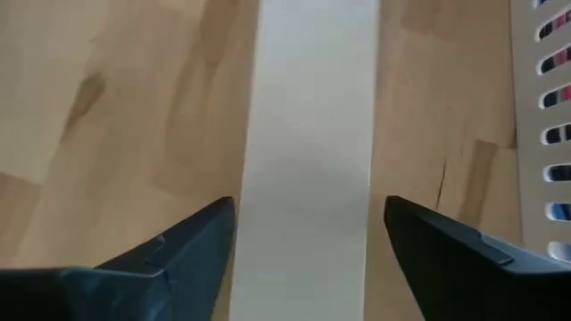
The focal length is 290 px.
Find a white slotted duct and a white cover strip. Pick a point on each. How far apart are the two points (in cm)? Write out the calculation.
White slotted duct: at (542, 114), depth ≈ 12.1 cm
White cover strip: at (304, 206), depth ≈ 12.3 cm
Gap in the image plane ≈ 10.8 cm
Depth gap = 12.3 − 12.1 = 0.2 cm
Straight-line distance = √(gap in the image plane² + depth gap²) = √(10.8² + 0.2²) = 10.8 cm
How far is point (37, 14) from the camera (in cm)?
13.6
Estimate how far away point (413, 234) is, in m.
0.09
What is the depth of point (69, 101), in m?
0.13
